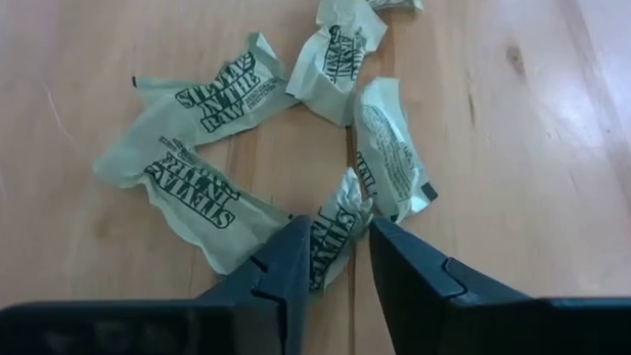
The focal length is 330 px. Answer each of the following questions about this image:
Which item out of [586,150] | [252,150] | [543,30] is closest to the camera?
[252,150]

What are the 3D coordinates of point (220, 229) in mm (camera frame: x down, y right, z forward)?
(16, -29, 103)

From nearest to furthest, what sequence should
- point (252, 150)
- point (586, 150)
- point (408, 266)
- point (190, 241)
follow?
1. point (408, 266)
2. point (190, 241)
3. point (252, 150)
4. point (586, 150)

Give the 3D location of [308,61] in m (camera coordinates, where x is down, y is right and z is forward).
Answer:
(-0.043, -0.003, 0.125)

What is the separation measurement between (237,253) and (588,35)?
20.6 cm

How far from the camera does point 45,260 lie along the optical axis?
97mm

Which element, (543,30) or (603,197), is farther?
(543,30)

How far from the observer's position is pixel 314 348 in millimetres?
100

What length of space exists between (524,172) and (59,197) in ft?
0.555

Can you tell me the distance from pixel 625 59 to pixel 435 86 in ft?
0.370

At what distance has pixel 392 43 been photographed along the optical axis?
0.149 m

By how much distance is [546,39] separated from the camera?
167 mm

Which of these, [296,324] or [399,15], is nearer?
[296,324]

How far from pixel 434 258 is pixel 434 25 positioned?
12.5 centimetres

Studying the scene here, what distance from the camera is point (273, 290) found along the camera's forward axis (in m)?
0.061

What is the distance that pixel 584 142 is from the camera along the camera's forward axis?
14.6 centimetres

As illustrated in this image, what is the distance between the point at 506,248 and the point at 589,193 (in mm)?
49

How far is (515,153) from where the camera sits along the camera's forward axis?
0.138 meters

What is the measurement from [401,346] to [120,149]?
0.322ft

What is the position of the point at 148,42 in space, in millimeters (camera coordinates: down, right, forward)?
(-53, -65, 129)

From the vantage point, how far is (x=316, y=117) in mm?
129

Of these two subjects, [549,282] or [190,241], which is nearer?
[190,241]

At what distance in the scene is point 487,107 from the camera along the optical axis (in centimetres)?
14.5
